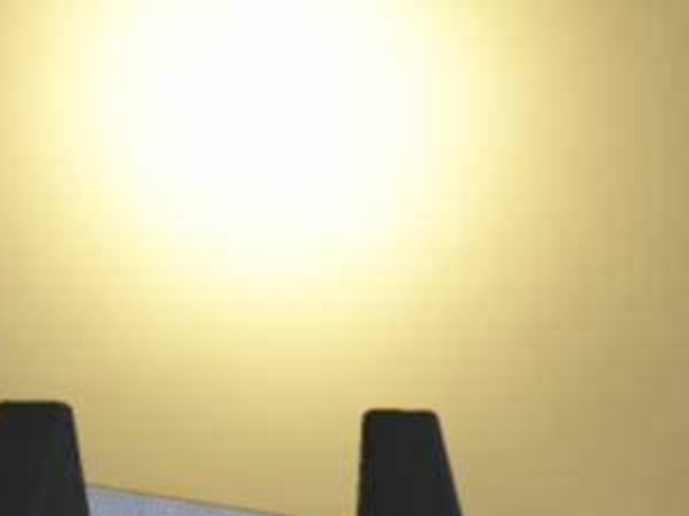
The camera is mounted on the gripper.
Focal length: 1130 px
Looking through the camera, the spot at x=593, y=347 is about 40 centimeters away.
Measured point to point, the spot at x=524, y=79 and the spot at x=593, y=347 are 10 centimeters apart.
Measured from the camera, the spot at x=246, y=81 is 32 centimeters away.
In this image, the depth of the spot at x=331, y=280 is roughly 36 centimeters.
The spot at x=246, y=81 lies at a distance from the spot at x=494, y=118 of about 8 centimeters.
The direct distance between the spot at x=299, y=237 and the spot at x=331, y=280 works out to 2 centimeters.
